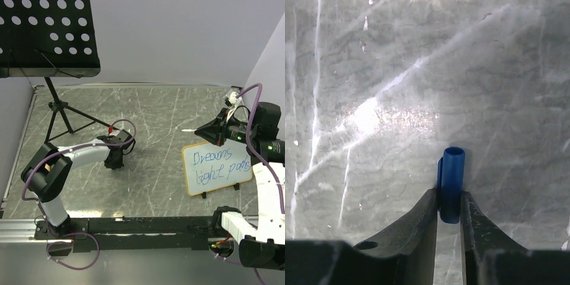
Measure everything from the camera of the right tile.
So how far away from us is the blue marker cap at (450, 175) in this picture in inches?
5.5 inches
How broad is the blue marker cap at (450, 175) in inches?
0.6 inches
